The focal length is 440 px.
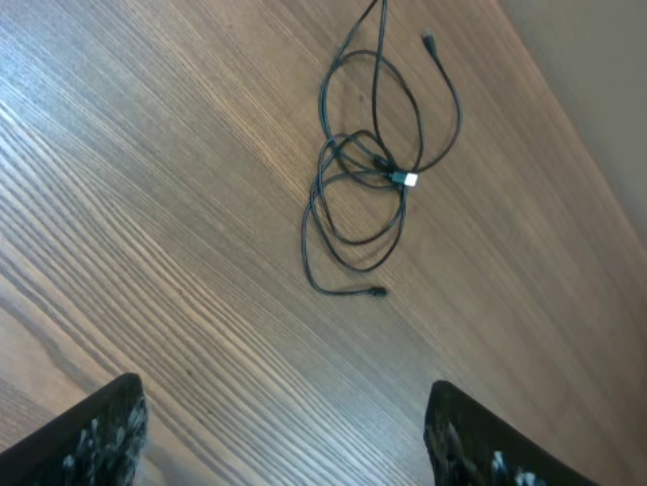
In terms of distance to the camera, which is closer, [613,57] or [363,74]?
[363,74]

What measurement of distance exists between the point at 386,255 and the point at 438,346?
130 mm

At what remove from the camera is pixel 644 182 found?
65.4cm

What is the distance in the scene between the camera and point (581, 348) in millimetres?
644

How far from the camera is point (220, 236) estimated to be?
0.387 m

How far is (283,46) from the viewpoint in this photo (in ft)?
1.370

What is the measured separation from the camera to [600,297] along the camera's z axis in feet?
2.182

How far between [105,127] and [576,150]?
1.994 feet

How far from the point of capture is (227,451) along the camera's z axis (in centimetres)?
39.0

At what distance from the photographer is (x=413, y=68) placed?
495 mm

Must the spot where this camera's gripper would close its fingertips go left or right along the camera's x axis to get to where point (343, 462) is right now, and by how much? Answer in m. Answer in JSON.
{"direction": "right", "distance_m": 0.027}

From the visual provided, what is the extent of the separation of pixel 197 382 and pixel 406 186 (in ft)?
0.962

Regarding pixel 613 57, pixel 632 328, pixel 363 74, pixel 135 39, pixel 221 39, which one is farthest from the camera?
pixel 632 328

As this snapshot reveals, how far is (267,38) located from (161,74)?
0.110m

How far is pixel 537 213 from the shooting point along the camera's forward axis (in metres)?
0.596

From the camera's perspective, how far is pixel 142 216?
35.4 centimetres

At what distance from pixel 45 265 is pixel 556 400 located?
638 millimetres

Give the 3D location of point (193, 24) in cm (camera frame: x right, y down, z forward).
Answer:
(-11.5, -19.1, 37.5)

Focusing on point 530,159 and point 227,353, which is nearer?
point 227,353

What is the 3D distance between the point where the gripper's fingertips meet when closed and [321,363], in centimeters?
35.3

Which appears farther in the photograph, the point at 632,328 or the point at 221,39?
the point at 632,328

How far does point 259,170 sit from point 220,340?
159 mm

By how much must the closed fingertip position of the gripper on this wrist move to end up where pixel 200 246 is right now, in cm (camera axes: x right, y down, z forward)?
(-10.1, -3.1, 28.3)

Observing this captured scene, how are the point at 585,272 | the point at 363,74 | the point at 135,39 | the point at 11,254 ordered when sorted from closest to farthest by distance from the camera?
the point at 11,254
the point at 135,39
the point at 363,74
the point at 585,272

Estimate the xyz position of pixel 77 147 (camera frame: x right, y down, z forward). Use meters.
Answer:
(-0.194, -0.075, 0.330)

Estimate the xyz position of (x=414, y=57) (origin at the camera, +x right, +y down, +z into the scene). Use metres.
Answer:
(0.101, -0.207, 0.496)

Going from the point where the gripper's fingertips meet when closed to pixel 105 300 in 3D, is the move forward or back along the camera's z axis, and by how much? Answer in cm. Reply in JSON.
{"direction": "forward", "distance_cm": 24.6}
